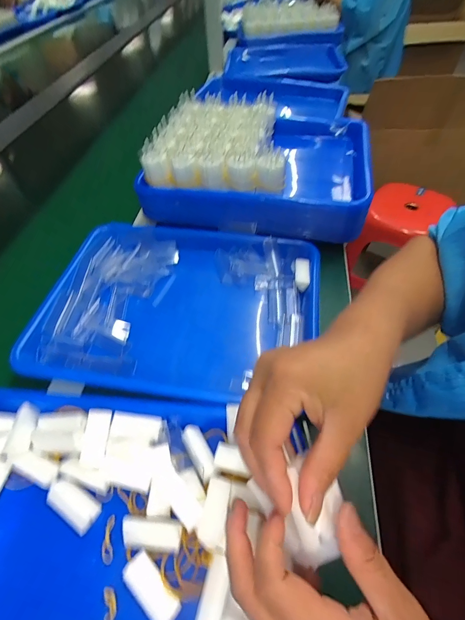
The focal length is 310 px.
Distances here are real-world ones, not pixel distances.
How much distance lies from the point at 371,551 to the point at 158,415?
0.20 metres

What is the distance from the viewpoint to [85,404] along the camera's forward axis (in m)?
0.30

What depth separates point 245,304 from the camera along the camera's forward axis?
0.42 metres

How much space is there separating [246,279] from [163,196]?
170 millimetres

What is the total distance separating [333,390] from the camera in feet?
0.60

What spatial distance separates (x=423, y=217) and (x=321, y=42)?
2.119 ft

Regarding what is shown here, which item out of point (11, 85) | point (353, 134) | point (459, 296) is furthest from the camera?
point (11, 85)

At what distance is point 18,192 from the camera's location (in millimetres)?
1350

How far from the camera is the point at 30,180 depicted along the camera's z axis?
1350 millimetres

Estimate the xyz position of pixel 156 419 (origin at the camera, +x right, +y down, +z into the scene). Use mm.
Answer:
(-72, 104, 298)

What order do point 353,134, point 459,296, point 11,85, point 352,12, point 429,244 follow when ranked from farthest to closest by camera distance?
point 11,85 > point 352,12 > point 353,134 > point 429,244 > point 459,296

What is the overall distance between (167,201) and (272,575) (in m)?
0.43

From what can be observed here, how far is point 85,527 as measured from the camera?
0.848 feet

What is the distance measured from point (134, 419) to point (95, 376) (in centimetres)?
6.5

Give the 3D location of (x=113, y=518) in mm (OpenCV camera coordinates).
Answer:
(-101, 178, 268)

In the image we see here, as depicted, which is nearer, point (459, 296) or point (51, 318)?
point (459, 296)

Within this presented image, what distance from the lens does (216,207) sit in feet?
1.46

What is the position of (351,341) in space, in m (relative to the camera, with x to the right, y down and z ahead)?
(0.081, 0.021, 0.212)

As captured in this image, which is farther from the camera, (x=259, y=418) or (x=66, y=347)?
(x=66, y=347)

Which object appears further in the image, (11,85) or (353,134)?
(11,85)

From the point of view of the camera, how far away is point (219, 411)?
0.977ft

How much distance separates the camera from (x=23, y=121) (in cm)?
120.3

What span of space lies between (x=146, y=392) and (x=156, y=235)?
244 millimetres
